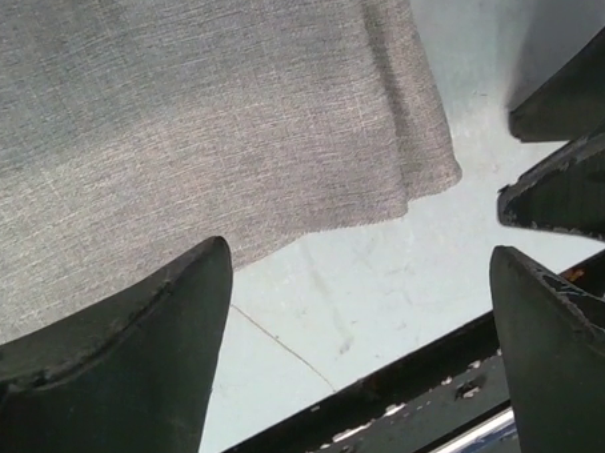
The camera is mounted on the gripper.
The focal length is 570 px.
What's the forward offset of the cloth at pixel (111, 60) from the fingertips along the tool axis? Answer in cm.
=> 6.2 cm.
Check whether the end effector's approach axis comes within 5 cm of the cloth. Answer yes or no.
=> No.
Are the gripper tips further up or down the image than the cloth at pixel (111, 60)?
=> Down.
